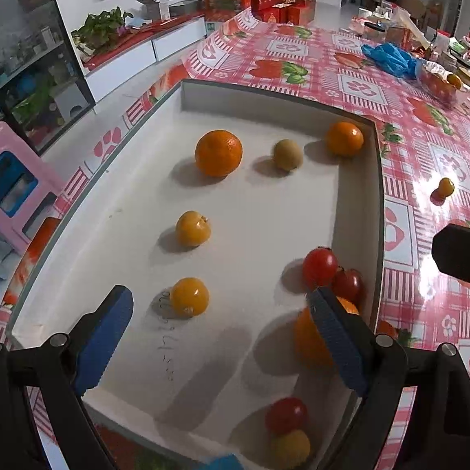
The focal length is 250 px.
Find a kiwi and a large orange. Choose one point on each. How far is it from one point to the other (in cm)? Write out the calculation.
Kiwi: at (287, 153), depth ≈ 19.8 cm
Large orange: at (219, 151), depth ≈ 18.6 cm
Gap across the image ≈ 5.6 cm
Depth gap = 19.8 - 18.6 = 1.2 cm
Straight-line distance = √(gap across the image² + depth gap²) = √(5.6² + 1.2²) = 5.7 cm
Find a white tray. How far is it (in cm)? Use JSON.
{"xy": [192, 389], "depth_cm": 12.7}
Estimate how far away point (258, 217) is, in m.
0.19
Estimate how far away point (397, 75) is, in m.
0.33
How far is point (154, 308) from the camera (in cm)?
15.5
